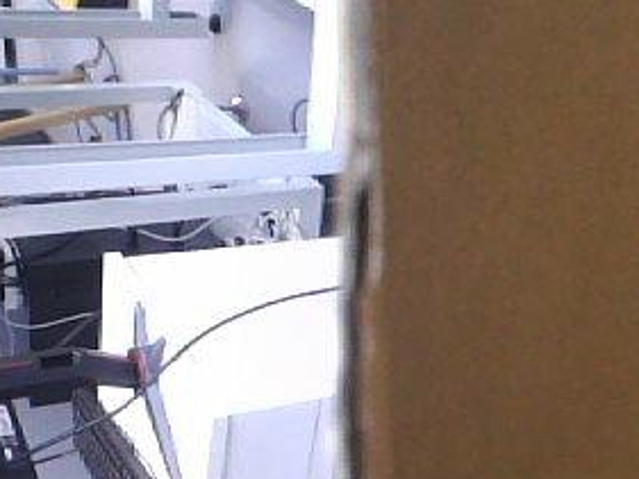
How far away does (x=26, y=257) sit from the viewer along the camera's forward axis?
227.2 centimetres

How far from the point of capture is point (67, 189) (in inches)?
74.96

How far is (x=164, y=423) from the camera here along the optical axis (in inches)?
62.69

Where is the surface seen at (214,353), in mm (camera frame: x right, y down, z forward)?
(-143, 157, 1543)

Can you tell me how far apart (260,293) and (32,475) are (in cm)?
41.2

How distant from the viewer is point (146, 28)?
290.7cm

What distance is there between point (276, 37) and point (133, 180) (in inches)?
30.59

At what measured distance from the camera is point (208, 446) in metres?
1.45

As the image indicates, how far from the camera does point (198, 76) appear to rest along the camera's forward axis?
3041 mm

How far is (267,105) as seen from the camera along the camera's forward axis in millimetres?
2686

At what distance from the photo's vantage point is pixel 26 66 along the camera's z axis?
3.86 metres

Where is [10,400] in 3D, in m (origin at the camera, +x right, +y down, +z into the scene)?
(-0.432, 0.228, 1.589)

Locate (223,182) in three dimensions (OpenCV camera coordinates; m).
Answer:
(-0.170, -0.101, 2.030)

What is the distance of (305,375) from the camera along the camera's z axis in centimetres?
150.5

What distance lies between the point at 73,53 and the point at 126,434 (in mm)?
2274
